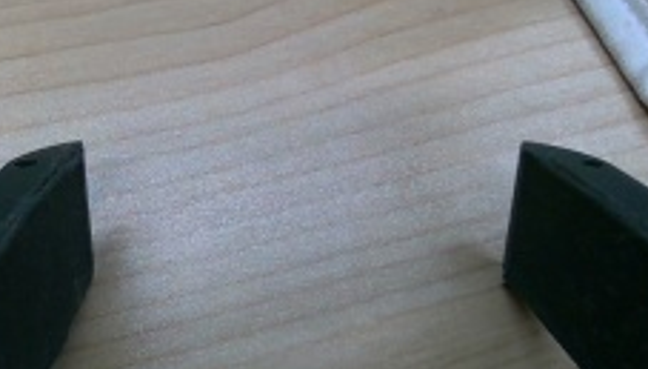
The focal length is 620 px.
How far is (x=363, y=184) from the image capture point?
148 mm

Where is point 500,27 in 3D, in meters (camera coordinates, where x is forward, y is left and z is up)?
(0.179, -0.049, 0.044)

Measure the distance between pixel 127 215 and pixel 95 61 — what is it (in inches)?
1.66

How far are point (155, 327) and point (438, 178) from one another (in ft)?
0.245

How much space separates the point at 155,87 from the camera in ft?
0.480

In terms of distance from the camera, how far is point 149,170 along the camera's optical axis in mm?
137

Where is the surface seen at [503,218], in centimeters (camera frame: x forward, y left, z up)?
(15.4, -4.2, -0.8)

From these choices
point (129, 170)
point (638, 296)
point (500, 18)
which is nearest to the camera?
point (638, 296)

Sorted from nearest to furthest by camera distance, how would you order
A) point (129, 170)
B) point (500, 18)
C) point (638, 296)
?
1. point (638, 296)
2. point (129, 170)
3. point (500, 18)

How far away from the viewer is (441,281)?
0.142 m

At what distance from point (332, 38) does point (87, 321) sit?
0.094 m

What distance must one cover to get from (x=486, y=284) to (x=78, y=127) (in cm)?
9.9

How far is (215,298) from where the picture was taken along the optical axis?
0.420 ft

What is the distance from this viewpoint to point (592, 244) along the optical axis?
0.090 metres

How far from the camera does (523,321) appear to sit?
142 mm

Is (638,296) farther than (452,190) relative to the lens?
No

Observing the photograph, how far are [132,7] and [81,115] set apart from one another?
0.117 ft

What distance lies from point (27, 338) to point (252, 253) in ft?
0.214

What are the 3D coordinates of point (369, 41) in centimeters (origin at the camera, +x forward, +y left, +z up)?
(16.8, -1.2, 3.8)

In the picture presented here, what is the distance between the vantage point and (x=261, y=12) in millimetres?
163

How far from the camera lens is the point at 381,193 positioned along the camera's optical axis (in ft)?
0.486

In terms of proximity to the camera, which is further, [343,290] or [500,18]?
[500,18]
